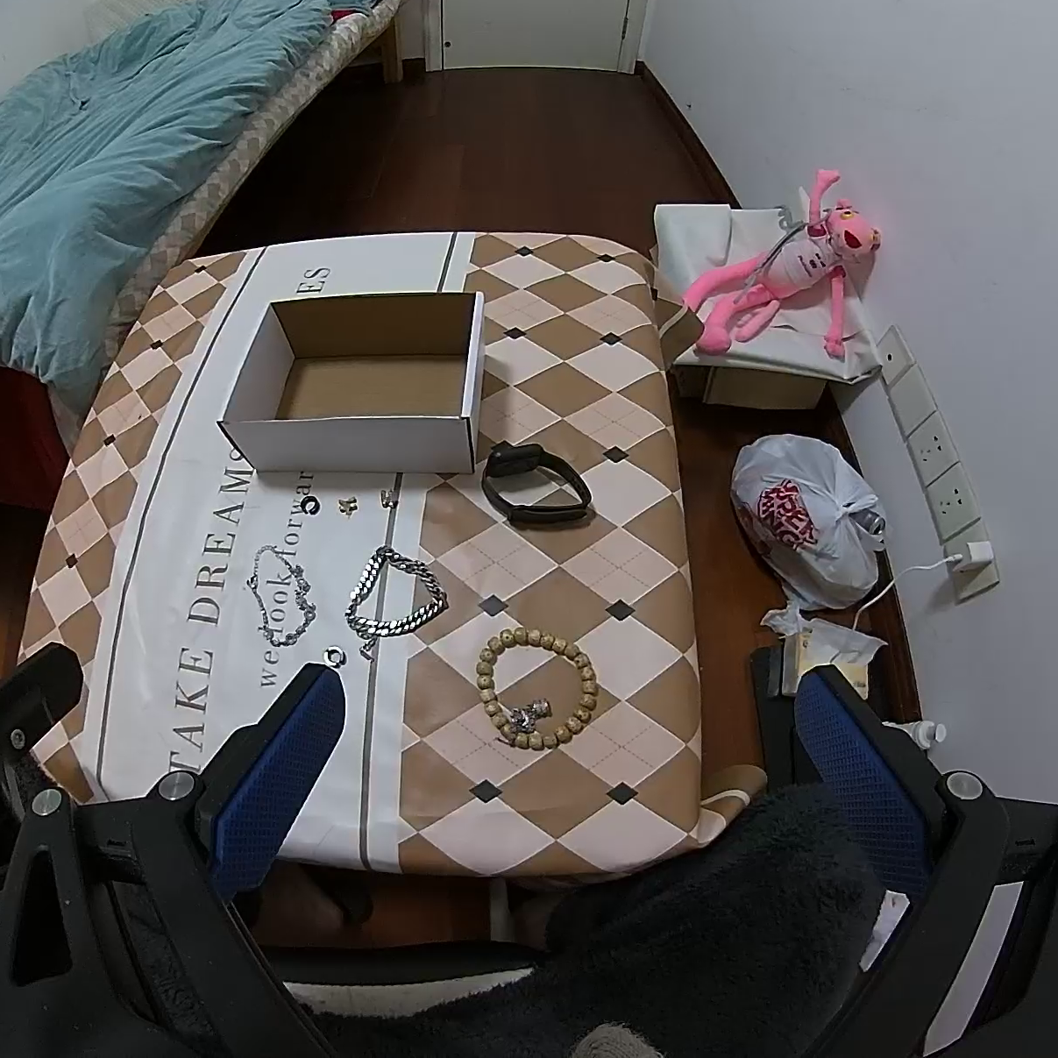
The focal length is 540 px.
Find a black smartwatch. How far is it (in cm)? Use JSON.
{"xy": [507, 458], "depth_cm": 36.5}
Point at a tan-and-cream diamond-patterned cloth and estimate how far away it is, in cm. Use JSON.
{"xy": [575, 371], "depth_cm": 44.3}
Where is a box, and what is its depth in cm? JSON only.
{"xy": [346, 383], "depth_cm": 41.7}
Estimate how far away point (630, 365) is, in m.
0.45
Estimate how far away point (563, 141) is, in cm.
146.3
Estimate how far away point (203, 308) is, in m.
0.45
